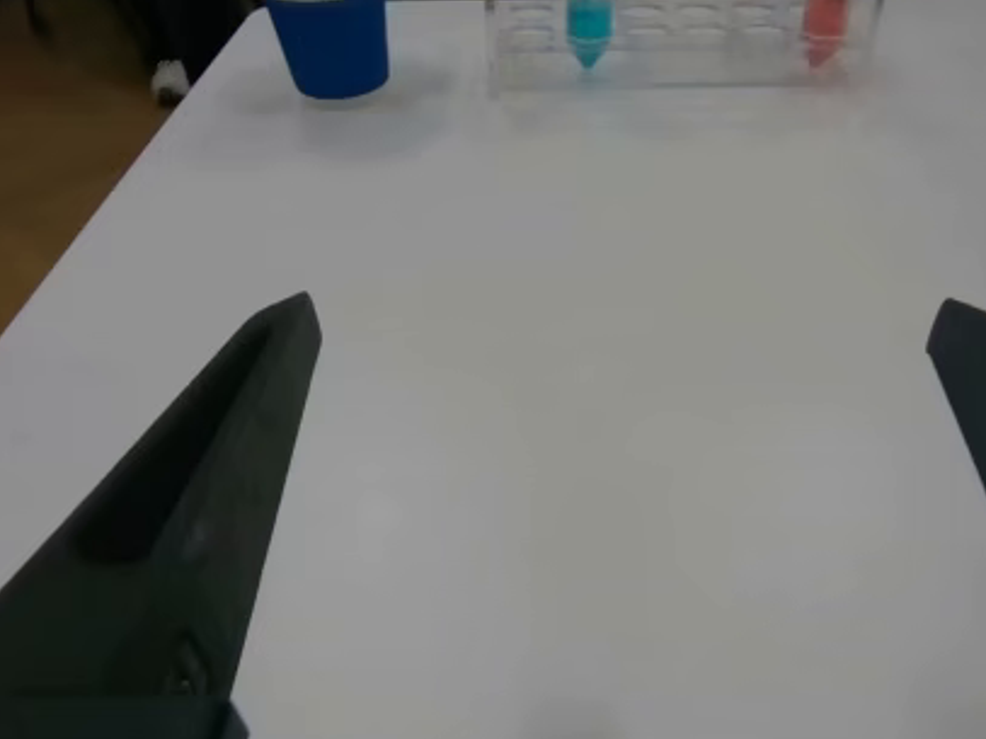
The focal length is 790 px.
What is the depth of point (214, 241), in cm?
38.2
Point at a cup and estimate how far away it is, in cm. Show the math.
Location: (347, 37)
Opposite edges: (271, 12), (384, 6)
Size in the image = sqrt((384 - 271)^2 + (12 - 6)^2) = 113 px
True size: about 6.3 cm
Depth = focal length * true size / size in the image = 790 * 6.3 / 113 = 44.0 cm
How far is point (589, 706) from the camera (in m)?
0.222
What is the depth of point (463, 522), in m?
0.266
